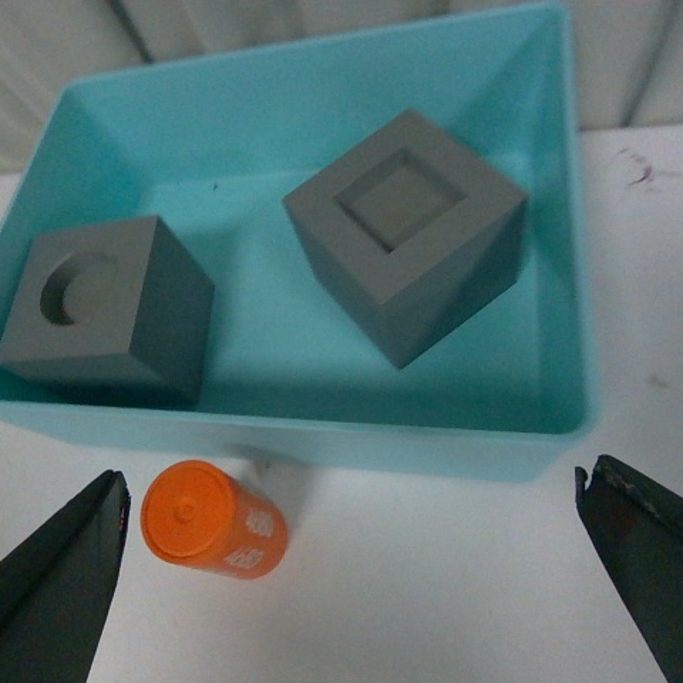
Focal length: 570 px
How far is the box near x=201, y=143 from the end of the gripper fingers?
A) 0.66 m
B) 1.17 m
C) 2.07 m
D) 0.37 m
D
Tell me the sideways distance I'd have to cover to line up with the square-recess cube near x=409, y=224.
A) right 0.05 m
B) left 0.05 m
A
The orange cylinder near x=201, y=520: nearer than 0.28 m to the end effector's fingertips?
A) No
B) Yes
B
